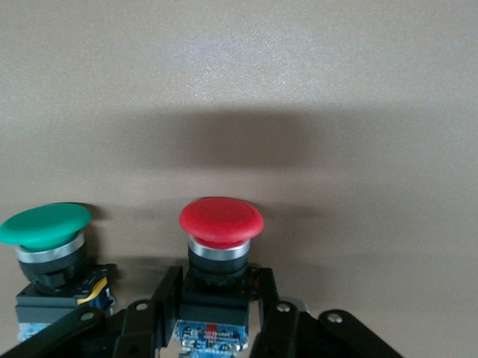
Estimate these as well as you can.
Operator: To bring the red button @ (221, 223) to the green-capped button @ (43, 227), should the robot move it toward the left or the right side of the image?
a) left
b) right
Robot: a) left
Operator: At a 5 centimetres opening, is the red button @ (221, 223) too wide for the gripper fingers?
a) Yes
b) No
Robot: b) No
